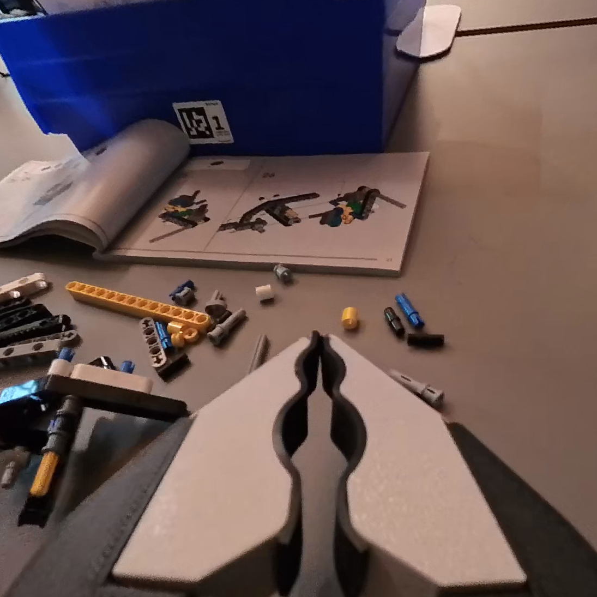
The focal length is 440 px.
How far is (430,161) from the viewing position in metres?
0.316

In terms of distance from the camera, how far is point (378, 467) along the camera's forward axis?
0.078 metres

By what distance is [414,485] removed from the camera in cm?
7.3

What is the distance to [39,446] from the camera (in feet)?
0.605

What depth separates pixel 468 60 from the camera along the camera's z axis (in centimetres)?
43.9

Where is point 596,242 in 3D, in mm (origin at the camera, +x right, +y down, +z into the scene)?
(152, -25, 223)

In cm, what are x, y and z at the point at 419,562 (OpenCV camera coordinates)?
(1.8, 4.0, 5.9)

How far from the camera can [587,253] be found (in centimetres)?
21.8

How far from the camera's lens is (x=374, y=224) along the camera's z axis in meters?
0.265

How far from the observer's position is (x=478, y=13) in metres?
0.534

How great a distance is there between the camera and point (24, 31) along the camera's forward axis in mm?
348

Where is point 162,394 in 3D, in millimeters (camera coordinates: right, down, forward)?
(-62, 47, 202)
